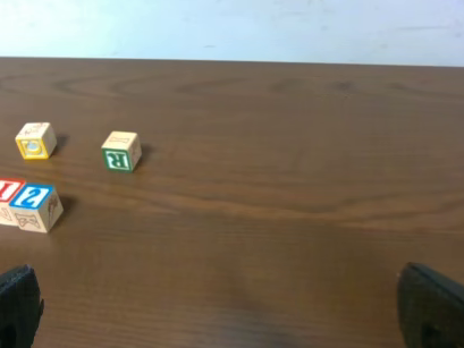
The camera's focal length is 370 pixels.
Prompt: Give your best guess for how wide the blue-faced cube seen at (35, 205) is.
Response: 44 mm

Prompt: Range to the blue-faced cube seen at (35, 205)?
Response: 311 mm

